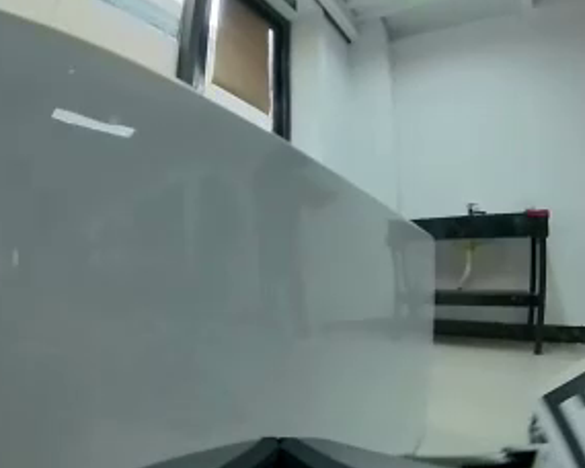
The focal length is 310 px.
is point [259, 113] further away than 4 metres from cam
no
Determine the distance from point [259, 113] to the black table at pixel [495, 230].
Somewhere around 1.72 metres.
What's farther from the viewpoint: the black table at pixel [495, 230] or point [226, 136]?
Probably the black table at pixel [495, 230].
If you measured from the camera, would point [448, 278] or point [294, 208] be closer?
Point [294, 208], it seems.
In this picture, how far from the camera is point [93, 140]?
Estimated at 0.14 metres.
